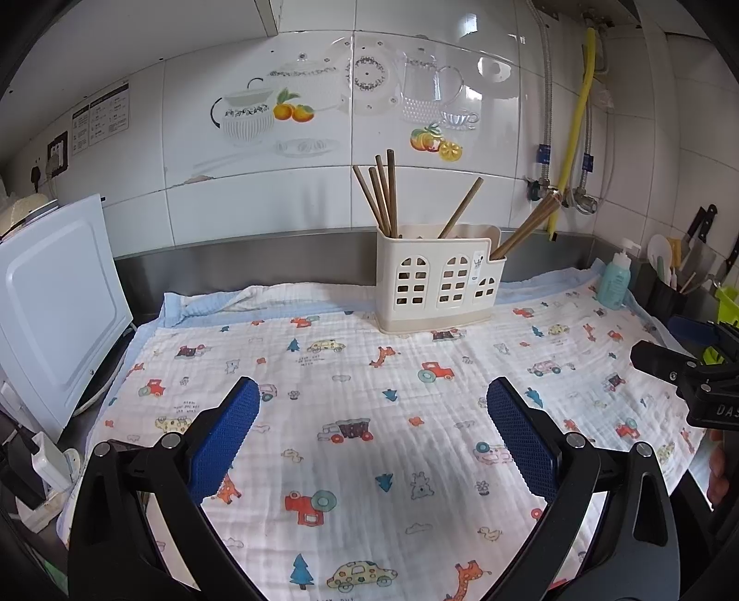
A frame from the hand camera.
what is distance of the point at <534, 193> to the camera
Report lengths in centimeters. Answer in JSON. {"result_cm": 50.1}
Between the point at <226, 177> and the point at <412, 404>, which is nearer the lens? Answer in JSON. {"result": "point at <412, 404>"}
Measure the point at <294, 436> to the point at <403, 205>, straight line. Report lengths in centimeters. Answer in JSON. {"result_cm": 39.9}
